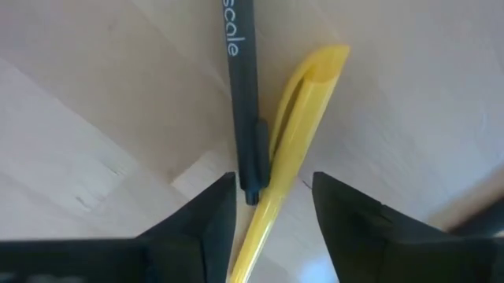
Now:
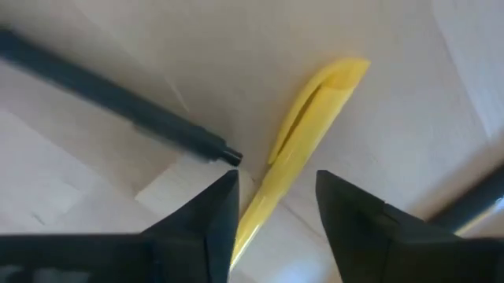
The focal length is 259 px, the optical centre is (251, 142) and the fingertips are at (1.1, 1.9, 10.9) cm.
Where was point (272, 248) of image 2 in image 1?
[296, 237]
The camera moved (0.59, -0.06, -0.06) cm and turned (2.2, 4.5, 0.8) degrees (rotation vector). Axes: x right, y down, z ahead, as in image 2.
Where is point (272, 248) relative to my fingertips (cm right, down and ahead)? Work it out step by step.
In image 1: (296, 237)
Lens distortion: small
Without the rotation = (296, 237) rotated by (-2.2, -4.5, -0.8) degrees = (277, 247)
Parallax in x = 277 - 272 = 5 px, too small to triangulate
Depth by eye ≈ 13.8 cm
Right of the camera = (x - centre x) · depth / focal length = (272 - 251) · 13.8 / 259 = 1.1 cm
Down from the camera = (y - centre y) · depth / focal length = (248 - 142) · 13.8 / 259 = 5.6 cm
From the fingertips = (right, down, depth) - fingertips = (1.1, 5.6, 13.8) - (1.1, 1.9, 10.9) = (0.0, 3.7, 2.9) cm
Between the fingers? no
